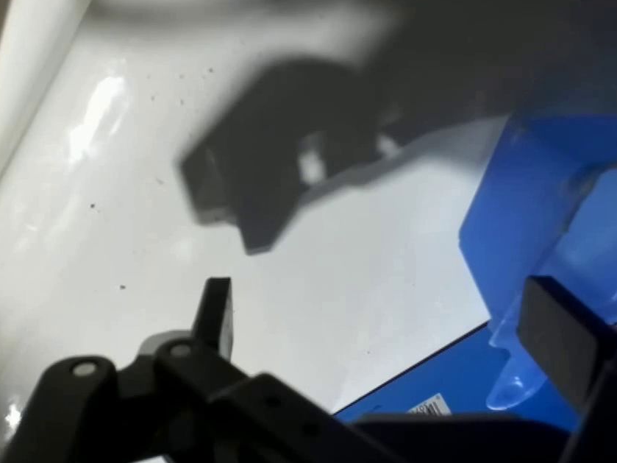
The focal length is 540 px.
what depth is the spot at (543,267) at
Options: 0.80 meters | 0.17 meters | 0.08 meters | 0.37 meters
0.17 meters
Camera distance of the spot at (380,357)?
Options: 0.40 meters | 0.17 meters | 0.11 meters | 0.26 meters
0.26 meters
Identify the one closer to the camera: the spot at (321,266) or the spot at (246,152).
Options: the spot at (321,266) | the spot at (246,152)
the spot at (246,152)
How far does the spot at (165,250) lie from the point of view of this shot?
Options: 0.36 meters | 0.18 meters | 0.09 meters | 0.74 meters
0.18 meters
